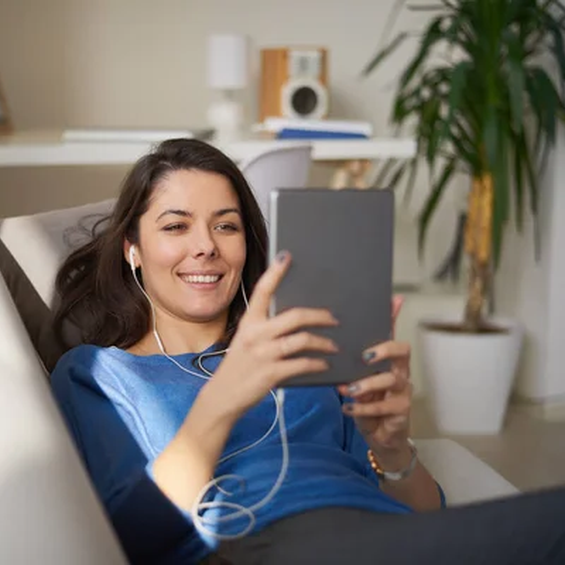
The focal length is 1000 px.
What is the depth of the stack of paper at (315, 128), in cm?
299.8
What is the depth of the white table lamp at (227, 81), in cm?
311.1
